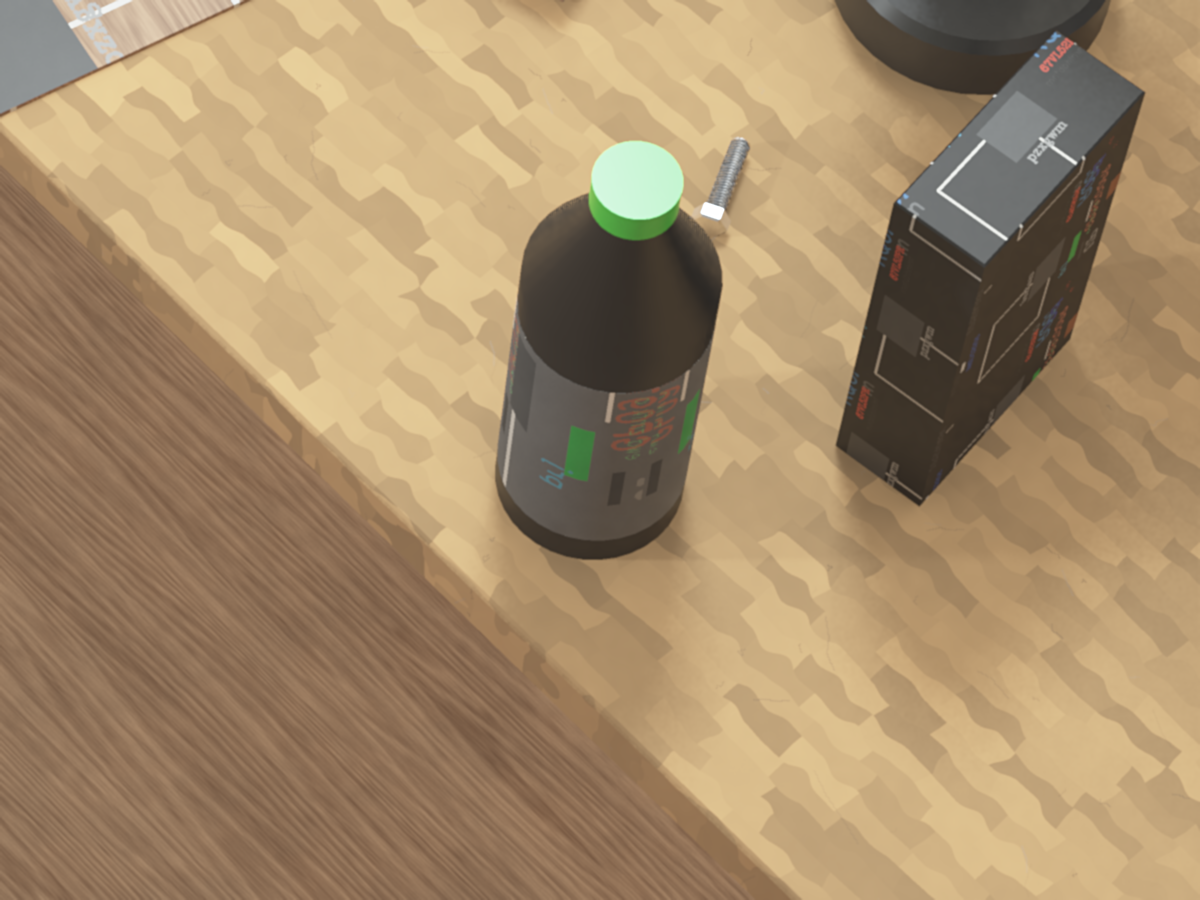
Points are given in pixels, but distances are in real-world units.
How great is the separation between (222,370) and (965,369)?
11.13 inches

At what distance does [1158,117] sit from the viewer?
206.6cm

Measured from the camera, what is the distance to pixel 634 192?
179.5cm

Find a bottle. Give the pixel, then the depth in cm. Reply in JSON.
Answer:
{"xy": [608, 361], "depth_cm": 183.3}

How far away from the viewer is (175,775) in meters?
2.718

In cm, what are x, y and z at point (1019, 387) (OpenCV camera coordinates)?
(15.2, -2.3, 199.3)

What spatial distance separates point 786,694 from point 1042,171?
0.708 ft

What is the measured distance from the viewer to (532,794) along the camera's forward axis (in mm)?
2729

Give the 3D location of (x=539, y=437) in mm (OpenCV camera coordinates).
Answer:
(-21, -4, 1895)

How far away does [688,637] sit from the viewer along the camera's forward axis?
194.3 cm

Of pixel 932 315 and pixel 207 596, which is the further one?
pixel 207 596

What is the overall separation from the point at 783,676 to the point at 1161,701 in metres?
0.135

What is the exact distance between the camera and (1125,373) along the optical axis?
2.010m

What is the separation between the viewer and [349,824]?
2713 mm

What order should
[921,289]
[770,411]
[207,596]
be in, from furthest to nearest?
1. [207,596]
2. [770,411]
3. [921,289]

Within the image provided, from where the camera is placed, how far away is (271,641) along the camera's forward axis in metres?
2.759

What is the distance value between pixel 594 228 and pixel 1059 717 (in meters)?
0.266

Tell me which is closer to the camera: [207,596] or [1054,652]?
[1054,652]
